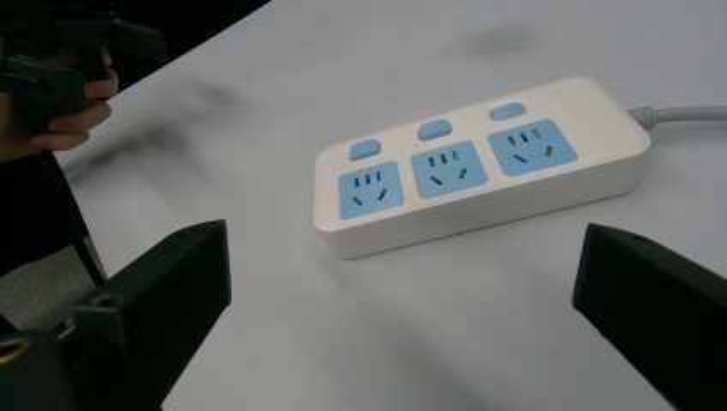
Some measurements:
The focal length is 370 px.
**What's nearer the camera in this picture, pixel [492, 29] or the power strip @ [479, 161]?**
The power strip @ [479, 161]

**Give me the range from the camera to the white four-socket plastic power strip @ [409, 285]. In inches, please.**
Not in frame

**How far from the camera would you say pixel [117, 127] is (inches)?**
Approximately 17.6 in

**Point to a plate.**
Plate not visible

**What's the z-distance of pixel [438, 307] from the camera (inches)?**
Approximately 7.0 in

